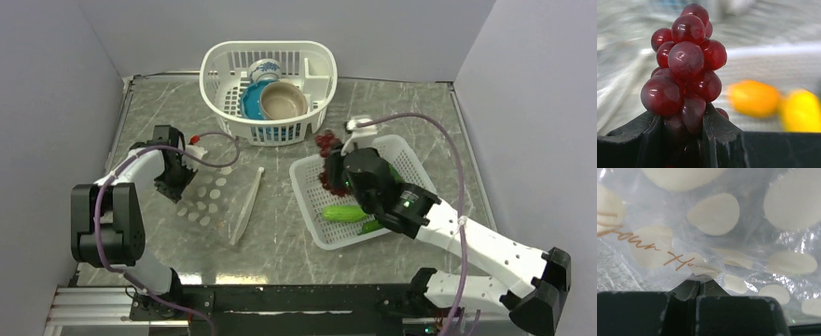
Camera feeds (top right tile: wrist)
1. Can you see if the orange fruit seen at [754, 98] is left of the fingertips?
no
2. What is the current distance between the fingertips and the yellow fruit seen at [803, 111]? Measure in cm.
24.8
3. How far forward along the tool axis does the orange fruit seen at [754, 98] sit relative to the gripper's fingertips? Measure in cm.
10.0
